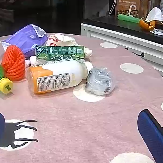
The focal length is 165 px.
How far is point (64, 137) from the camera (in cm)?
24.0
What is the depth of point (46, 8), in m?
1.66
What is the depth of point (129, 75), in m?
0.42
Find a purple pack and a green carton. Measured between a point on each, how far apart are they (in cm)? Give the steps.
Purple pack: pixel (27, 38), depth ≈ 53.4 cm
Green carton: pixel (60, 52), depth ≈ 39.2 cm
Difference across the image ≈ 13.7 cm
Depth difference = 53.4 - 39.2 = 14.2 cm
Total distance = √(difference across the image² + depth difference²) = √(13.7² + 14.2²) = 19.7 cm
